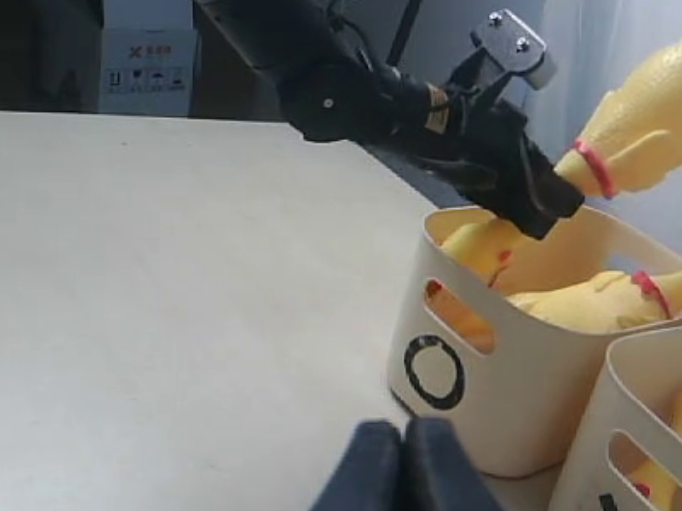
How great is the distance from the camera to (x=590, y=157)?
60.2 cm

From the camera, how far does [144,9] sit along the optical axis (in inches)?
67.97

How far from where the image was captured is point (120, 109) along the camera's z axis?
177.5 cm

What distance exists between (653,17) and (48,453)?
0.811 metres

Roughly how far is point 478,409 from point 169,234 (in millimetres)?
367

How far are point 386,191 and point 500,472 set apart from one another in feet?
1.659

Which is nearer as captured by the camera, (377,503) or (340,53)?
(377,503)

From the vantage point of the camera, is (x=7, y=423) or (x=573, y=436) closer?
(x=7, y=423)

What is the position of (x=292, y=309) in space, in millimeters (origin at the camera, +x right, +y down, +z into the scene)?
(-43, 48, 754)

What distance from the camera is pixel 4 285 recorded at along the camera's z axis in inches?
26.85

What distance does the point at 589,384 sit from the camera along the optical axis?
1.844ft

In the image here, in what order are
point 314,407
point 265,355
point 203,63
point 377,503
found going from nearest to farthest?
point 377,503, point 314,407, point 265,355, point 203,63

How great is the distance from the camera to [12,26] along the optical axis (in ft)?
6.848

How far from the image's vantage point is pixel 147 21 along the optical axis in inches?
68.50

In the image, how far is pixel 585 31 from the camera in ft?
3.544

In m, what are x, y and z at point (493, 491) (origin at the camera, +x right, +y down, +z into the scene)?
(0.110, 0.171, 0.602)

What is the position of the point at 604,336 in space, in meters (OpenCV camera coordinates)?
(0.173, 0.053, 0.540)

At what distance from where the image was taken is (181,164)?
3.169 feet

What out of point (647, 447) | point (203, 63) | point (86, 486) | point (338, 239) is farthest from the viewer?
point (203, 63)

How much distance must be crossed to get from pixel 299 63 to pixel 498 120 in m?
0.142

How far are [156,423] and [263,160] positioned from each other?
507mm

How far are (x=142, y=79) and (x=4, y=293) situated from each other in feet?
3.891

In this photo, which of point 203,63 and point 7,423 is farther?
point 203,63
